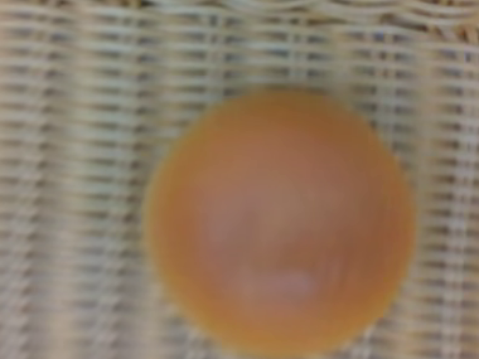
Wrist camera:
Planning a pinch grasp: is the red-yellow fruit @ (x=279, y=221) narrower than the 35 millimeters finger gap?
nope
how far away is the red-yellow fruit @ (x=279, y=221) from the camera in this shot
Approximately 6.8 inches.
